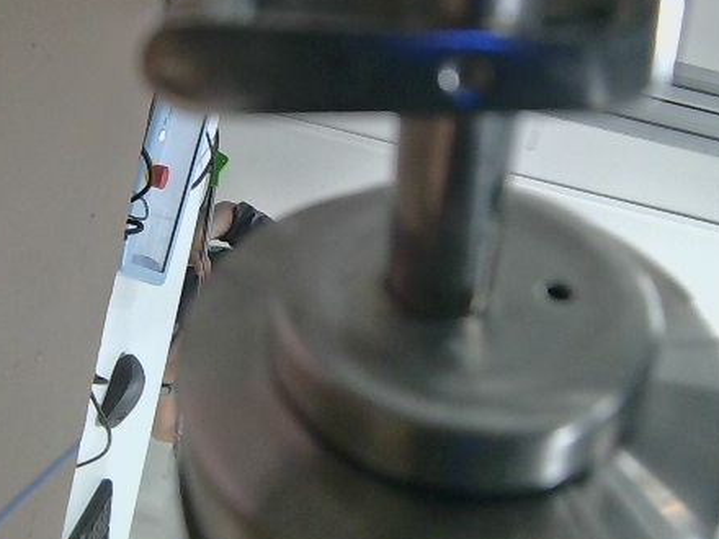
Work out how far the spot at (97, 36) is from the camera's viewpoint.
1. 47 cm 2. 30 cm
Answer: 1.
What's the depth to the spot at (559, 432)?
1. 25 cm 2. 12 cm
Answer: 2.
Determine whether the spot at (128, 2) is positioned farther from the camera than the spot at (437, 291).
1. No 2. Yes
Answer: 2.
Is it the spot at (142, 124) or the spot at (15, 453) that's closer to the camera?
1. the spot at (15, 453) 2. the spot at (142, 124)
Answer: 1.
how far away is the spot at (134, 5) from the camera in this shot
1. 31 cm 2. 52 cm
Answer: 2.
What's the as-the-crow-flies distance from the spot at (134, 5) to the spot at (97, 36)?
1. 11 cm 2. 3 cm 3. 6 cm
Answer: 3.
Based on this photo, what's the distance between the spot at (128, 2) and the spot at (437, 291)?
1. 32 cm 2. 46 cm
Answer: 2.
